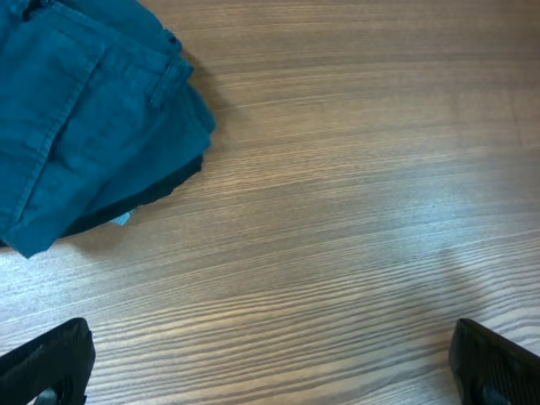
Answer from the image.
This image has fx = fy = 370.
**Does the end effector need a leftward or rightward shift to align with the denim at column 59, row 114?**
left

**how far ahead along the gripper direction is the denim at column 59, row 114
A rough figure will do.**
about 0.22 m

